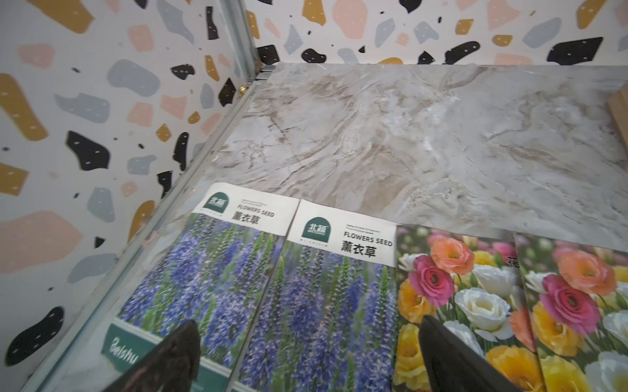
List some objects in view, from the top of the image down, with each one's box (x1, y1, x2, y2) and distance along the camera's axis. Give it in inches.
1. colorful flower seed packet: [102, 183, 299, 392]; 7.6 in
2. colorful flower seed packet: [234, 200, 398, 392]; 6.5 in
3. colorful flower seed packet: [393, 225, 544, 392]; 6.6 in

